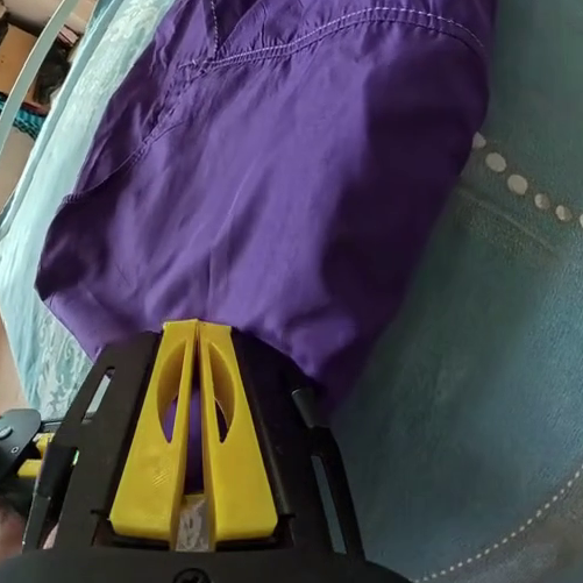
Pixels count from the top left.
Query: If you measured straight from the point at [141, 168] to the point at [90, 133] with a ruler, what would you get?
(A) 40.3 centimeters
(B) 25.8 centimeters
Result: B
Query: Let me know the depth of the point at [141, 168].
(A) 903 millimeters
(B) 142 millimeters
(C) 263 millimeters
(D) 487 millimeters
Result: C
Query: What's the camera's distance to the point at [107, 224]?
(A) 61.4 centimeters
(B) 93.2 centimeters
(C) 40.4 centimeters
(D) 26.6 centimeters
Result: D
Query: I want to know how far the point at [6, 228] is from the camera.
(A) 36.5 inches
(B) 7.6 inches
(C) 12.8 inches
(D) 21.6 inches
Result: D
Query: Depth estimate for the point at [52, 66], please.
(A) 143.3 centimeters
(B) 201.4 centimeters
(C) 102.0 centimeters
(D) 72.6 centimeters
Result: A
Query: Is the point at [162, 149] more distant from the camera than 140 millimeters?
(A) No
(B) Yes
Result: B
